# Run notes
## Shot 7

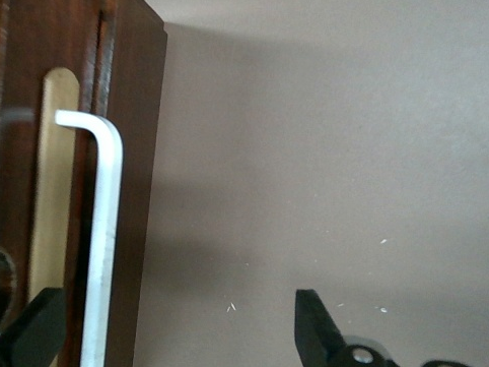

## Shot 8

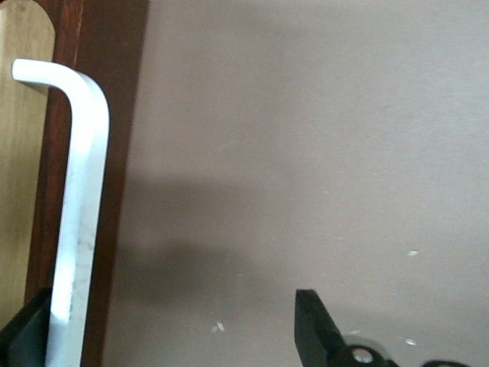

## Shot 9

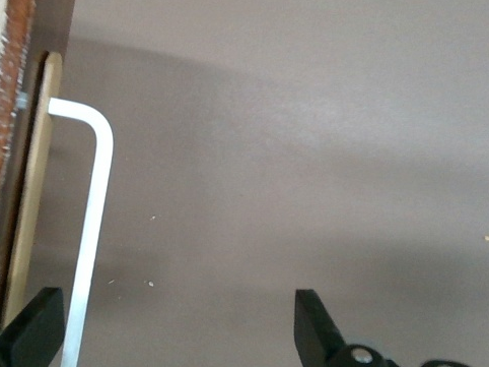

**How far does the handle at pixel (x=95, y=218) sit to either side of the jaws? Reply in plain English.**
Around 31 millimeters to the left.

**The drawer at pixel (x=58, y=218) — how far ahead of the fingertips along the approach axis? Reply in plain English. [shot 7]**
Something like 33 millimeters.

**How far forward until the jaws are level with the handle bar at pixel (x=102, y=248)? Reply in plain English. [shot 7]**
Roughly 24 millimeters.

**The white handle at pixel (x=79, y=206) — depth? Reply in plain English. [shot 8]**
The depth is 126 millimeters.

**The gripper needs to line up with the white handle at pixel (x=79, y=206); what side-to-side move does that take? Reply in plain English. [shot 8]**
Best guess: 29 millimeters to the left.

